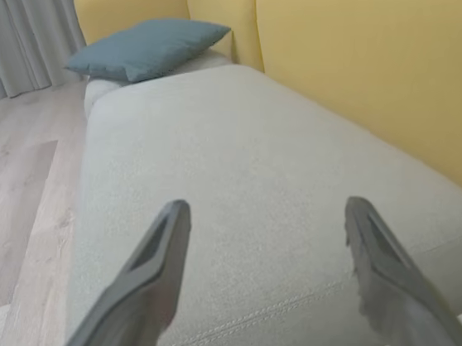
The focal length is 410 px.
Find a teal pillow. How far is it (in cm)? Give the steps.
Position in the image: (141, 52)
Edges: (87, 75), (212, 24)
Size in pixels = √((212 - 87)² + (75 - 24)²) = 135 px
Real size ≈ 49.7 cm
Depth = focal length × real size / size in pixels = 410 × 49.7 / 135 = 150.9 cm
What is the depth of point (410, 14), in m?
0.64
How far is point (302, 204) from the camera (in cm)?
53.8
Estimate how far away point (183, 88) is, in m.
1.14
